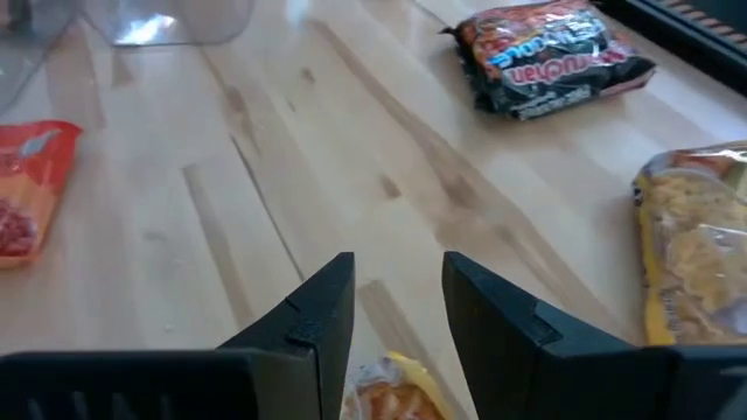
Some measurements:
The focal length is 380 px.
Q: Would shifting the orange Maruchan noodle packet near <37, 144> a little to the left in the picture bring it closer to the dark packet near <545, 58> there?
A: No.
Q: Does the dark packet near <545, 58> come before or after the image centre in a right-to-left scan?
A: Before.
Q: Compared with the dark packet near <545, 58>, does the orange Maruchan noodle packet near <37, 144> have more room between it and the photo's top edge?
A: Yes.
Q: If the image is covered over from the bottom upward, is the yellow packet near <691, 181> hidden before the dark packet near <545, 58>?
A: Yes.
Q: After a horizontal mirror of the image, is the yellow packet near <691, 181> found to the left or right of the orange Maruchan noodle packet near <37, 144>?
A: Left.
